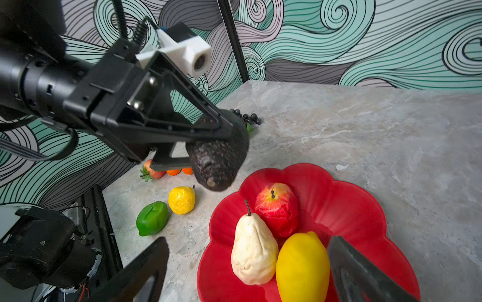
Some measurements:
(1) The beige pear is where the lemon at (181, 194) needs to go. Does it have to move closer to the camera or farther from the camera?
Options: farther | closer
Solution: closer
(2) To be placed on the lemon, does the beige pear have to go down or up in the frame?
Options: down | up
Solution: up
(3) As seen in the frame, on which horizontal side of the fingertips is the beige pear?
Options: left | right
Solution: right
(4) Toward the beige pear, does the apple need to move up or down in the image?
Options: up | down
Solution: down
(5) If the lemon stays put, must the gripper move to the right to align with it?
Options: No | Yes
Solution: No
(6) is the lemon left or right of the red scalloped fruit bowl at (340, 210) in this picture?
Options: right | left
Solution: left
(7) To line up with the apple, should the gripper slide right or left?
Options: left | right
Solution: right
